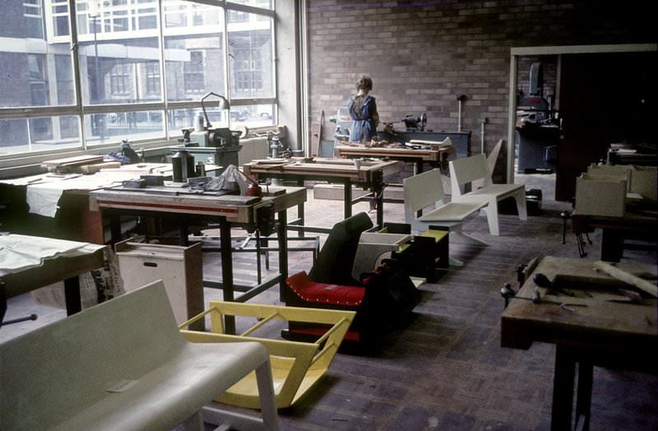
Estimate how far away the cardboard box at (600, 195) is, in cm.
336.9
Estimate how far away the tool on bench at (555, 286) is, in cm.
217.4
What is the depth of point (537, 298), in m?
2.091
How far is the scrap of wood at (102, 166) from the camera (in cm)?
589.1
